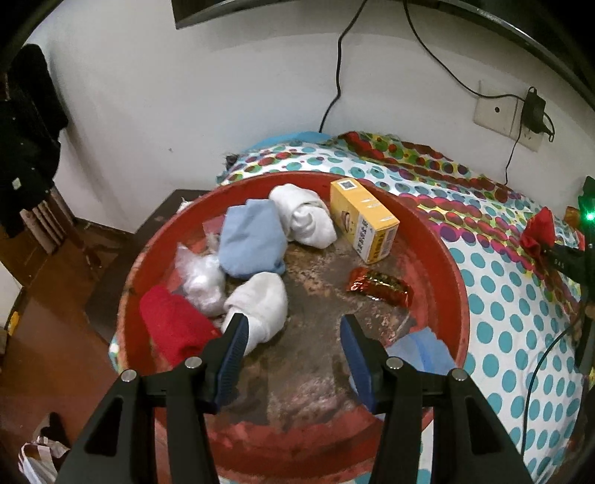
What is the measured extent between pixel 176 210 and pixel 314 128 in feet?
1.434

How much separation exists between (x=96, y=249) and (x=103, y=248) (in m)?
0.048

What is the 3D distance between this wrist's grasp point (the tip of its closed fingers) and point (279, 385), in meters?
0.076

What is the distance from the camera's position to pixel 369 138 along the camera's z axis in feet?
1.207

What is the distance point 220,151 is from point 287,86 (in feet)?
0.814

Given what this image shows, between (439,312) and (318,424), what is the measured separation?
0.145 metres

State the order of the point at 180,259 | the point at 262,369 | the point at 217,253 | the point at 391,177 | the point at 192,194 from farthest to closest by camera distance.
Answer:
1. the point at 192,194
2. the point at 391,177
3. the point at 217,253
4. the point at 180,259
5. the point at 262,369

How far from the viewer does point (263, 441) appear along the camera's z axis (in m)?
0.131

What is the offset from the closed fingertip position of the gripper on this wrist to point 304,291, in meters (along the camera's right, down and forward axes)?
(0.011, -0.001, 0.087)

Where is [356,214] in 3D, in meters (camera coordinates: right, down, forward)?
(0.062, -0.041, 0.215)

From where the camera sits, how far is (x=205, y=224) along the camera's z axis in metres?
0.248

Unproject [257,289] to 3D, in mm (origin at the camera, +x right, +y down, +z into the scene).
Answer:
(-29, 27, 179)

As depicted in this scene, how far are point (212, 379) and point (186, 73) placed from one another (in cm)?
59.2

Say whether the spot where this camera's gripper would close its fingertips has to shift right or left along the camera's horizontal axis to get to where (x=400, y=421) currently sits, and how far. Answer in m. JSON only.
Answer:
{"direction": "right", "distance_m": 0.031}

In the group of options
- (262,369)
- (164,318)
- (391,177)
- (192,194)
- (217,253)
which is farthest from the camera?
(192,194)

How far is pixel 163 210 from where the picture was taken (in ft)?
1.972

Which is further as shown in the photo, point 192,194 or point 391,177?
point 192,194

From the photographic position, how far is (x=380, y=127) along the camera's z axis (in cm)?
35.3

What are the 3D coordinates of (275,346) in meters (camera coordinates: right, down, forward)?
(-0.016, 0.077, 0.184)

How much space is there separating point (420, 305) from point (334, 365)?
0.102 meters

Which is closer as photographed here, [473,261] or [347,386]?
[347,386]

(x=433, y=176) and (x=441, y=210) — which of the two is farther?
(x=433, y=176)

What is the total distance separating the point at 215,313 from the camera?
0.194 metres

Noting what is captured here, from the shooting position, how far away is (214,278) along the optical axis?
200 millimetres

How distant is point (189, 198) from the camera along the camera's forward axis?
0.614 metres

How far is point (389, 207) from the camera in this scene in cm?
24.8

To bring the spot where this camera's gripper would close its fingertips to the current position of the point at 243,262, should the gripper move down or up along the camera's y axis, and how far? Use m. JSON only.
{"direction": "up", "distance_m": 0.029}
